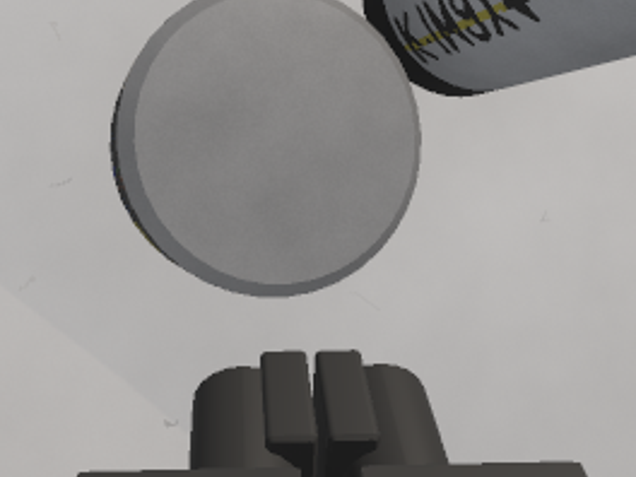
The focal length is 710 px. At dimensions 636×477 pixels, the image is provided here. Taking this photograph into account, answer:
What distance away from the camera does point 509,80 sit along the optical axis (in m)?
0.210

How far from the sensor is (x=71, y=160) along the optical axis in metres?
0.200

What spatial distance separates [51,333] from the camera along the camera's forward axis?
202 mm

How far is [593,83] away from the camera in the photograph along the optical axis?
26.1 centimetres

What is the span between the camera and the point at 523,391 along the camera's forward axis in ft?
0.840

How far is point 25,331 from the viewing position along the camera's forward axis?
19.9cm

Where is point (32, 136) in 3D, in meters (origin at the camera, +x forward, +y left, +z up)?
(0.196, 0.082, 0.029)

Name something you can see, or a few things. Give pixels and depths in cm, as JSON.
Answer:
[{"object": "can", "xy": [266, 140], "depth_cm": 18.4}]

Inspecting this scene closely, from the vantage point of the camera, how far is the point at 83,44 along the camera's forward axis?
0.199 m

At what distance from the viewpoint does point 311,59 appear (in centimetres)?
18.7

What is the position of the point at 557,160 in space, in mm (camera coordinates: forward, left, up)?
(257, -83, 28)
